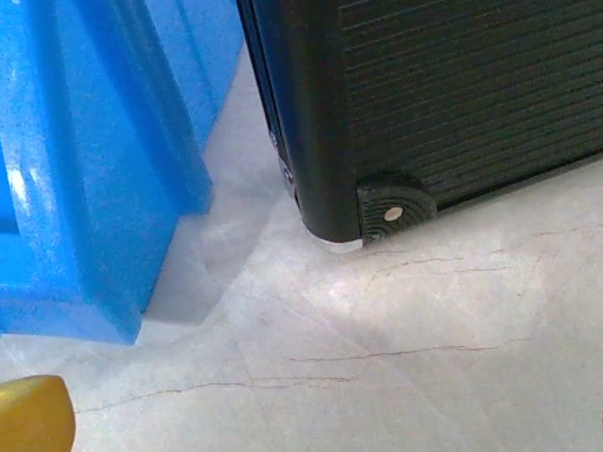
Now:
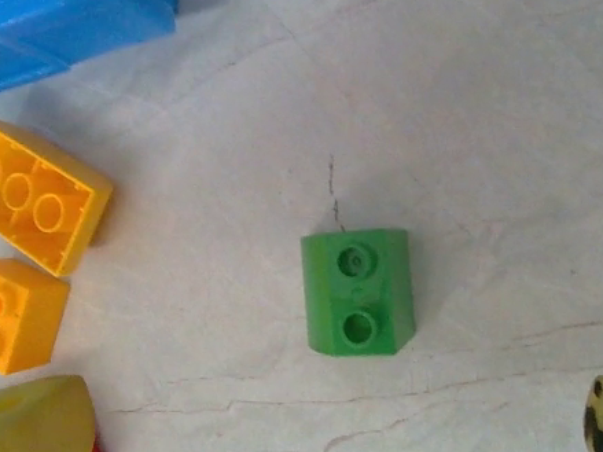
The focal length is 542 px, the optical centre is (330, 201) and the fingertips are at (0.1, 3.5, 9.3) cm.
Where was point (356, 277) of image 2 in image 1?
out of view
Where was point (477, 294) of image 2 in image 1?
out of view
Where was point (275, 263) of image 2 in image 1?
out of view
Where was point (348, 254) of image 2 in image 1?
out of view
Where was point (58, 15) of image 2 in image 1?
[22, 296]
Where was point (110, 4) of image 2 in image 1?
[80, 301]
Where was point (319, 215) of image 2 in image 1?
out of view
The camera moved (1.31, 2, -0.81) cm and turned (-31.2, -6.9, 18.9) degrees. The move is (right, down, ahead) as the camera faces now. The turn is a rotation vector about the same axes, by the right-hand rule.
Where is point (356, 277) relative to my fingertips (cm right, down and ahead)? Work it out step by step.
Same point in image 1: out of view, so can't triangulate
Estimated depth ≈ 13.3 cm
Right of the camera = (x − centre x) × depth / focal length = (356 − 330) × 13.3 / 542 = 0.6 cm
Down from the camera = (y − centre y) × depth / focal length = (277 − 201) × 13.3 / 542 = 1.9 cm
Offset = (right, down, depth) − fingertips = (0.6, 1.9, 13.3) − (0.1, 3.5, 9.3) = (0.5, -1.6, 4.0) cm
Would closing now pinch that exact spot? no
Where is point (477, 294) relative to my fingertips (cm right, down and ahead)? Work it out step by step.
Same point in image 1: out of view, so can't triangulate
Estimated depth ≈ 15.3 cm
Right of the camera = (x − centre x) × depth / focal length = (477 − 330) × 15.3 / 542 = 4.1 cm
Down from the camera = (y − centre y) × depth / focal length = (294 − 201) × 15.3 / 542 = 2.6 cm
Offset = (right, down, depth) − fingertips = (4.1, 2.6, 15.3) − (0.1, 3.5, 9.3) = (4.0, -0.9, 6.0) cm
Would closing now pinch that exact spot? no
